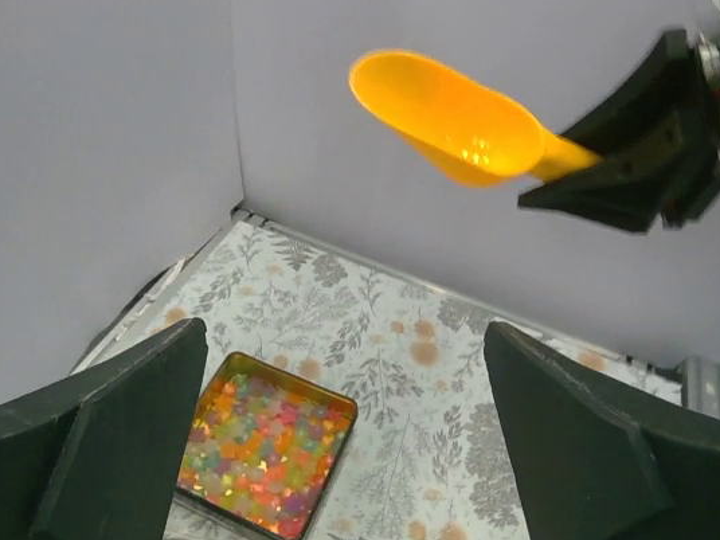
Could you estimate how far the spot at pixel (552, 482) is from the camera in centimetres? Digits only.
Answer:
10.2
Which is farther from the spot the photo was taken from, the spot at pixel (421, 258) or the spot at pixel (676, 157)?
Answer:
spot at pixel (421, 258)
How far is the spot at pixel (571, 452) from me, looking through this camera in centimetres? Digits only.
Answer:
9.3
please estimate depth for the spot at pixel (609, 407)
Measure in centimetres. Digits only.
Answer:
8.5
